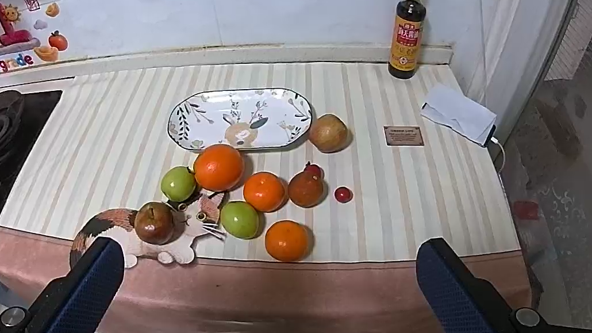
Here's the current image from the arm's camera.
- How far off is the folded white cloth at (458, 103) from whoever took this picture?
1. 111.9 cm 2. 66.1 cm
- 2.
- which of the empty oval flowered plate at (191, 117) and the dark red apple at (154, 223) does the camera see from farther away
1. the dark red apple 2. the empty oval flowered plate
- 2.
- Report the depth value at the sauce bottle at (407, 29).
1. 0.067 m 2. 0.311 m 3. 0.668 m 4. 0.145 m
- 3.
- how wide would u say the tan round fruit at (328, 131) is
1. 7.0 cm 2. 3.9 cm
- 1.
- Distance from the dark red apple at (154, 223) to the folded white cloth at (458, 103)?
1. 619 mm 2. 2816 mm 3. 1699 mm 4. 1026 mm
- 1.
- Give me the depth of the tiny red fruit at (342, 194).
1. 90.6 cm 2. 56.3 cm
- 2.
